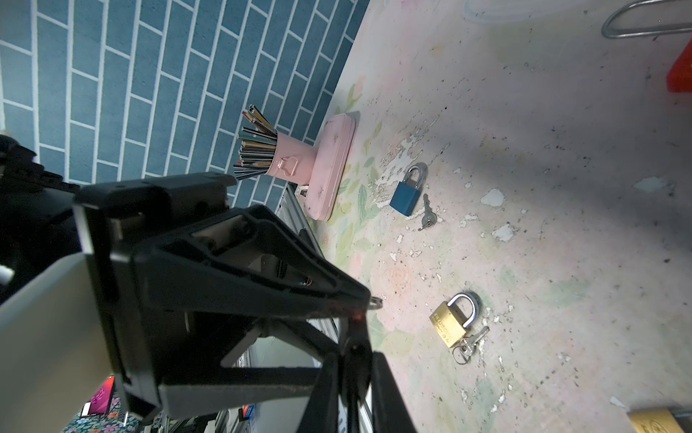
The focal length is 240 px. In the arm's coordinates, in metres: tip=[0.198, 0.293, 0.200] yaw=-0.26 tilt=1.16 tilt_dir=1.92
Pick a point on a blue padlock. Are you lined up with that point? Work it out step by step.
Blue padlock: at (404, 199)
Going straight down, the gripper lands at: (531, 347)
Gap right in the picture ≈ -0.101 m
Gap up in the picture ≈ 0.165 m
Picture right, in the arm's axes = (cos(yaw), sin(yaw)) = (cos(-0.26), sin(-0.26)) = (0.966, -0.257)
Picture up, in the arm's axes = (-sin(yaw), cos(yaw)) = (0.257, 0.966)
Move = gap right × picture right + gap up × picture up = -0.101 × (0.966, -0.257) + 0.165 × (0.257, 0.966) = (-0.055, 0.185) m
Target = tip + move = (0.198, 0.293) + (-0.055, 0.185) = (0.143, 0.478) m
Length of the move = √((-0.055)² + 0.185²) = 0.193 m
Lined up (within 0.02 m)? 0.193 ≥ 0.02, so no
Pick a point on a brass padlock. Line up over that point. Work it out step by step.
Brass padlock: at (450, 322)
Going straight down, the gripper lands at: (531, 347)
Gap right in the picture ≈ -0.064 m
Gap up in the picture ≈ 0.020 m
Picture right, in the arm's axes = (cos(yaw), sin(yaw)) = (cos(-0.26), sin(-0.26)) = (0.966, -0.257)
Picture up, in the arm's axes = (-sin(yaw), cos(yaw)) = (0.257, 0.966)
Move = gap right × picture right + gap up × picture up = -0.064 × (0.966, -0.257) + 0.020 × (0.257, 0.966) = (-0.057, 0.036) m
Target = tip + move = (0.198, 0.293) + (-0.057, 0.036) = (0.141, 0.329) m
Length of the move = √((-0.057)² + 0.036²) = 0.067 m
Lined up to begin with (within 0.02 m)? 0.067 ≥ 0.02, so no
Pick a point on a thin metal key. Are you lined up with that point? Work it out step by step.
Thin metal key: at (429, 221)
Going straight down, the gripper lands at: (531, 347)
Gap right in the picture ≈ -0.075 m
Gap up in the picture ≈ 0.128 m
Picture right, in the arm's axes = (cos(yaw), sin(yaw)) = (cos(-0.26), sin(-0.26)) = (0.966, -0.257)
Picture up, in the arm's axes = (-sin(yaw), cos(yaw)) = (0.257, 0.966)
Move = gap right × picture right + gap up × picture up = -0.075 × (0.966, -0.257) + 0.128 × (0.257, 0.966) = (-0.040, 0.143) m
Target = tip + move = (0.198, 0.293) + (-0.040, 0.143) = (0.158, 0.436) m
Length of the move = √((-0.040)² + 0.143²) = 0.148 m
Lined up (within 0.02 m)? 0.148 ≥ 0.02, so no
